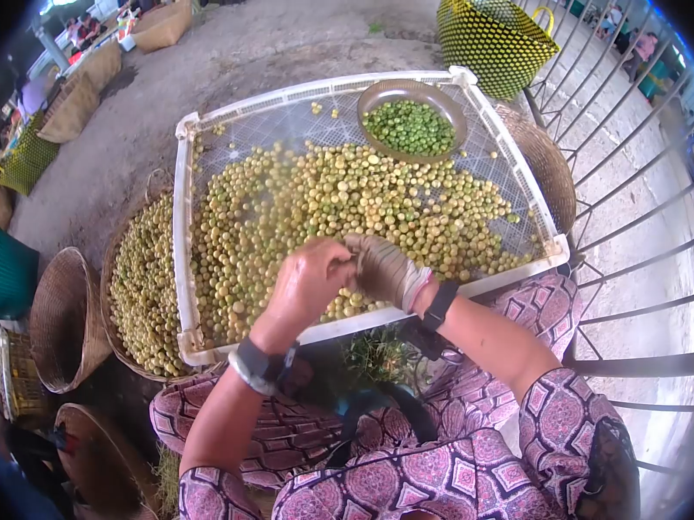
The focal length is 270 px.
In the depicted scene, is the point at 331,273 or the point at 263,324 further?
the point at 331,273

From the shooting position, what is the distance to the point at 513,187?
535mm

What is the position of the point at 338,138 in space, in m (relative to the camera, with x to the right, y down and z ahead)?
(-0.019, -0.276, 0.559)

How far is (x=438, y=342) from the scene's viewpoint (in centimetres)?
33.5

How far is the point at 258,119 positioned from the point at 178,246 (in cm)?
36.8

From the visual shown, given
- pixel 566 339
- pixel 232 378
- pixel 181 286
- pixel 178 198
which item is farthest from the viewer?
pixel 178 198

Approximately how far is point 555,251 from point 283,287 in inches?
22.41

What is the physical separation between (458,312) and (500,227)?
0.311 metres

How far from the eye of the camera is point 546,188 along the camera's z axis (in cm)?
78.2

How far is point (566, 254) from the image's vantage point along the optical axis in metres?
0.436

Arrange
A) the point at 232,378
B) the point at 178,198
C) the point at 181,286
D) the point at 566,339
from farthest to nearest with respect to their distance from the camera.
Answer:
the point at 178,198, the point at 181,286, the point at 566,339, the point at 232,378

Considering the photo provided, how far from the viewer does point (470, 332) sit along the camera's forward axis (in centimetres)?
29.7

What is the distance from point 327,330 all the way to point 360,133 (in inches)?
17.10

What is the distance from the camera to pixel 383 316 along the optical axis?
1.381 ft

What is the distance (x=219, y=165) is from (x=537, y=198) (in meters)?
0.743

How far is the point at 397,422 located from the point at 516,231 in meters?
0.463

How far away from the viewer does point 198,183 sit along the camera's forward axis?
53.2 centimetres

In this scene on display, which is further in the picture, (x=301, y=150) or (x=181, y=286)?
(x=301, y=150)

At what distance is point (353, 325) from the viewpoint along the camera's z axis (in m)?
0.417

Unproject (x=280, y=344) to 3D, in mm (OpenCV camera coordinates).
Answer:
(-71, 90, 268)

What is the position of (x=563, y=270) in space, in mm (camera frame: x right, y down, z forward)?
(584, 19, 543)

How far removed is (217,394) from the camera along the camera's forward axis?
24.1cm

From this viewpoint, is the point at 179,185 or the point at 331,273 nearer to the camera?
the point at 331,273
